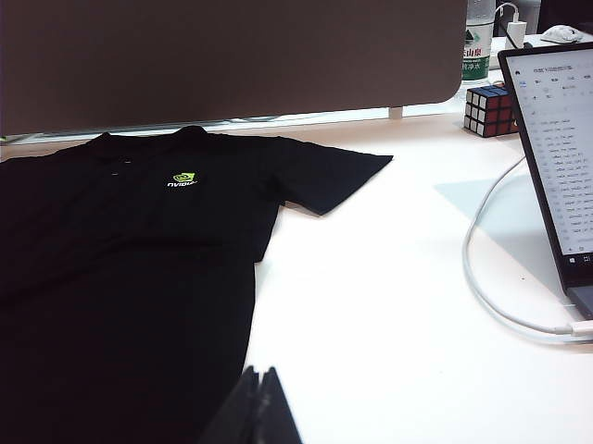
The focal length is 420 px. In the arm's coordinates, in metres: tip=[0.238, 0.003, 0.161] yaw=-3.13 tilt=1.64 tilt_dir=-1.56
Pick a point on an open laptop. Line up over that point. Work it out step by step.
Open laptop: at (556, 157)
Going straight down, the gripper lands: below the picture
Offset right in the picture ≈ 0.199 m
Offset up in the picture ≈ 0.254 m
Picture right, in the arm's axes = (cos(yaw), sin(yaw)) = (cos(-3.13), sin(-3.13)) = (-1.000, -0.012)
Picture up, in the arm's axes = (-sin(yaw), cos(yaw)) = (0.012, -1.000)
Move = offset right × picture right + offset up × picture up = 0.199 × (-1.000, -0.012) + 0.254 × (0.012, -1.000) = (-0.196, -0.256) m
Goal = tip + move = (0.238, 0.003) + (-0.196, -0.256) = (0.042, -0.253) m
Length of the move = √((-0.196)² + (-0.256)²) = 0.322 m
Lined up before moving (within 0.02 m)? 0.322 ≥ 0.02, so no
